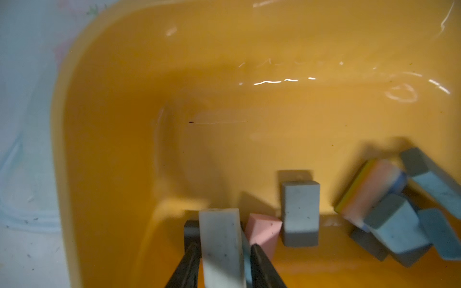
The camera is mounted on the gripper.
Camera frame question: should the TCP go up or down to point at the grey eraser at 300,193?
Up
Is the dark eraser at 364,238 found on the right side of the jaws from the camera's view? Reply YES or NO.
YES
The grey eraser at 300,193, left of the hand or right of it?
Right
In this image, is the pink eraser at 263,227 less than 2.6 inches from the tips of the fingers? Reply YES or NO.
YES
